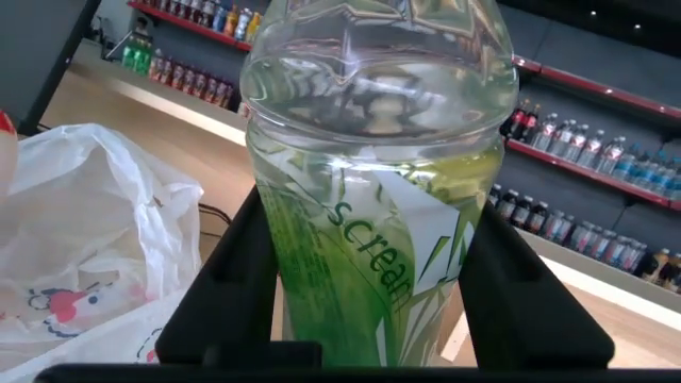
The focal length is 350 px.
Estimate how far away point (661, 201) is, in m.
1.783
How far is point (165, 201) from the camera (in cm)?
30.2
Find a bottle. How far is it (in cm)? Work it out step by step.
Position in the image: (594, 144)
Endpoints: (583, 166), (600, 130)
Size in the image = √((600 - 583)² + (166 - 130)²) = 40 px
Real size ≈ 21.8 cm
Depth = focal length × real size / size in the image = 350 × 21.8 / 40 = 190.8 cm
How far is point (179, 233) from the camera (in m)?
0.296
